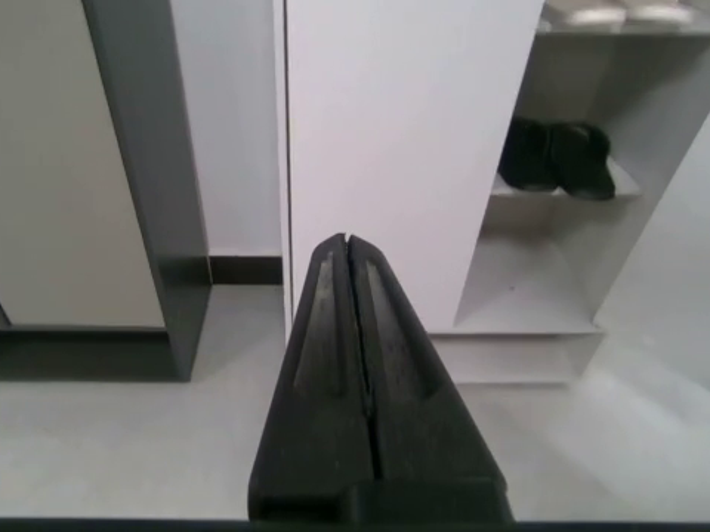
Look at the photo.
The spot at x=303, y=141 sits 54.4 cm from the camera.
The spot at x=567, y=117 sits 85.7 cm from the camera.
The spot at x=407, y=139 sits 56.0 cm from the camera.
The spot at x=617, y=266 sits 74.2 cm from the camera.
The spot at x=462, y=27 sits 48.9 cm from the camera.
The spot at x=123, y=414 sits 78.1 cm from the camera.
